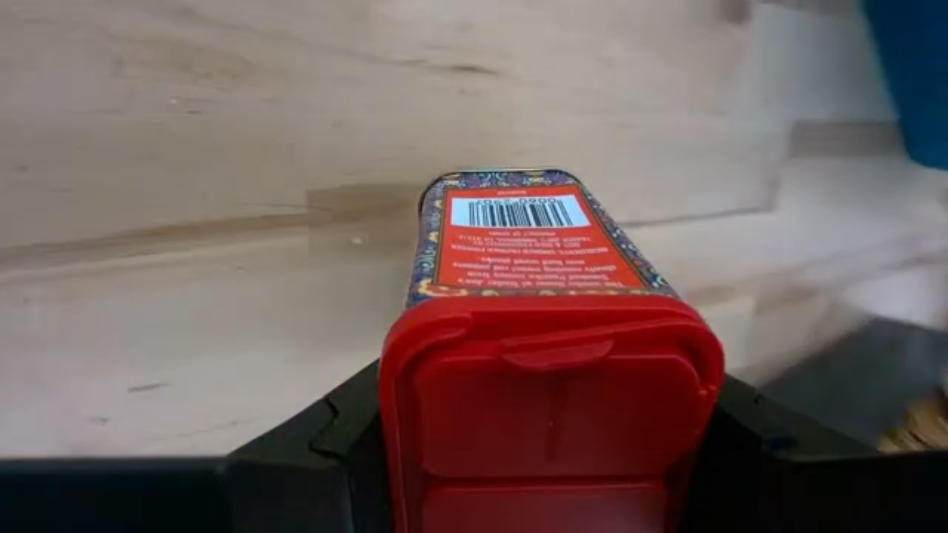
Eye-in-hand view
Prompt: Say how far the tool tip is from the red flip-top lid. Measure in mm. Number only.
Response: 46

